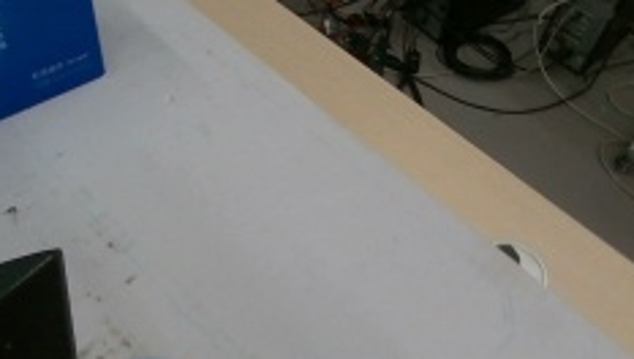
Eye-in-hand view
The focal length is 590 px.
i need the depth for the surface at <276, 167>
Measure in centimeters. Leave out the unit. 46.2
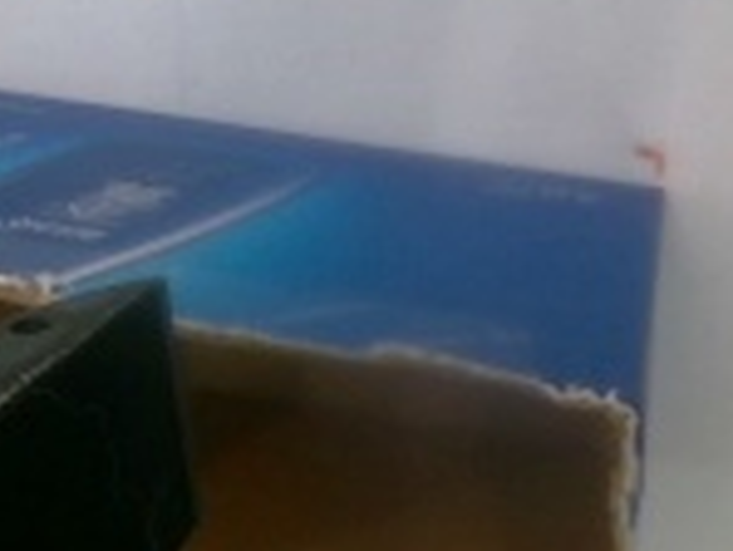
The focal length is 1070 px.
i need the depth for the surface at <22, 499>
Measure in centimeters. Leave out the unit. 8.0
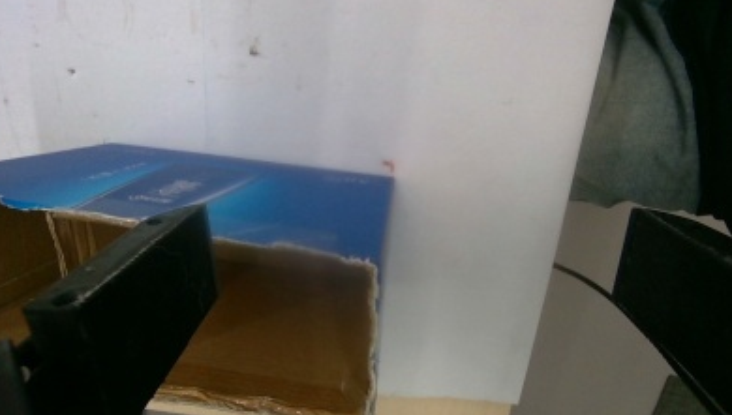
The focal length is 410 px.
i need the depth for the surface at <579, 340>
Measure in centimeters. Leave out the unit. 114.4
